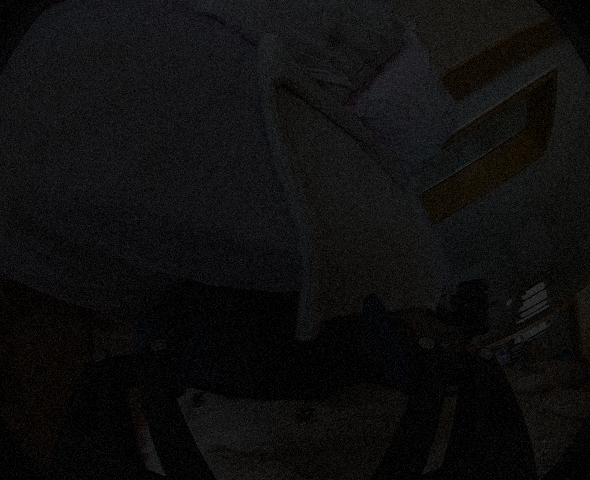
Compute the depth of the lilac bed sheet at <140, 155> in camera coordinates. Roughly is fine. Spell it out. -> seventy-five millimetres
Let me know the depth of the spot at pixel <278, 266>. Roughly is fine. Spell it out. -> one hundred twenty-five millimetres
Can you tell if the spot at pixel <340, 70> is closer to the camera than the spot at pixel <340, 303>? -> no
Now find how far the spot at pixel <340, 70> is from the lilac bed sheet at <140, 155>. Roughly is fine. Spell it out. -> five hundred nine millimetres
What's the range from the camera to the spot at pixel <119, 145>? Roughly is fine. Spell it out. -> sixty-eight millimetres
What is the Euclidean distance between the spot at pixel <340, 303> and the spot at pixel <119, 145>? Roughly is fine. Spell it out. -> one hundred fifty-three millimetres
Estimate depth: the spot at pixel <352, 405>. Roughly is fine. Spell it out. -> one hundred seventy-nine millimetres
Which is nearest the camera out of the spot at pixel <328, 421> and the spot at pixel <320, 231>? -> the spot at pixel <320, 231>
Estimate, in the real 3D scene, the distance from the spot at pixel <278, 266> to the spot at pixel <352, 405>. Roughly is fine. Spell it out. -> one hundred seventy-four millimetres
